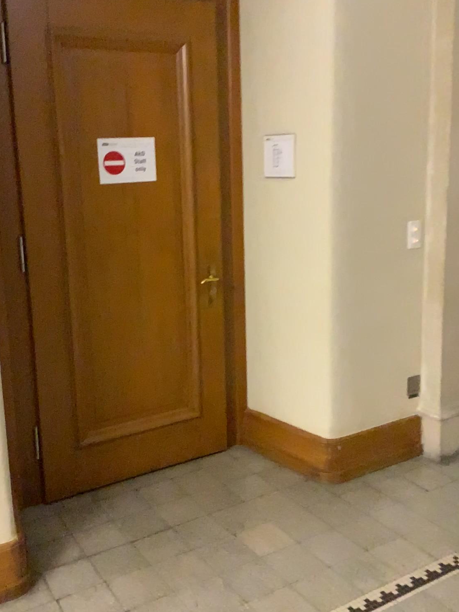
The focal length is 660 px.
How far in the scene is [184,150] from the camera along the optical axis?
10.8ft

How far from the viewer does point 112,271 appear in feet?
10.5

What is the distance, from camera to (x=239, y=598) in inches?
99.2

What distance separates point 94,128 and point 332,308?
4.69 feet

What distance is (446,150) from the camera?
3292 millimetres

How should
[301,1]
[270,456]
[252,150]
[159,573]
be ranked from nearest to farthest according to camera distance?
[159,573]
[301,1]
[252,150]
[270,456]

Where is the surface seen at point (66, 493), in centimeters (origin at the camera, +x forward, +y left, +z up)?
(325, 80, -92)

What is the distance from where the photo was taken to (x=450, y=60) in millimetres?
3222

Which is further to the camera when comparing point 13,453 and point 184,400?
point 184,400

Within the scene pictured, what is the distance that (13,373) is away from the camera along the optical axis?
3.04 m

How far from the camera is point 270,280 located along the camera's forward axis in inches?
137

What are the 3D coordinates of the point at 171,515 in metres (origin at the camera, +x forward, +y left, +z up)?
(3.09, 0.27, -0.97)

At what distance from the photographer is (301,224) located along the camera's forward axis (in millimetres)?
3221

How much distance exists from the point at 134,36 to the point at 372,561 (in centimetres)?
252

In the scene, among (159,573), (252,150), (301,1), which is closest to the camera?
(159,573)

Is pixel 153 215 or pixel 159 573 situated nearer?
pixel 159 573

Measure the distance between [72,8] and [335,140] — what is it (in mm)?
1339

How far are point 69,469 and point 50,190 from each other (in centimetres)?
137

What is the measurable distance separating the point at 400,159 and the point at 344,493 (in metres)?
1.67

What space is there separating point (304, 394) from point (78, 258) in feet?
4.39

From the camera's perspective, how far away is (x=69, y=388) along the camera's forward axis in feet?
10.4

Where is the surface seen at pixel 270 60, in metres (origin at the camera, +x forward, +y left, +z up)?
(3.21, -0.21, 1.22)
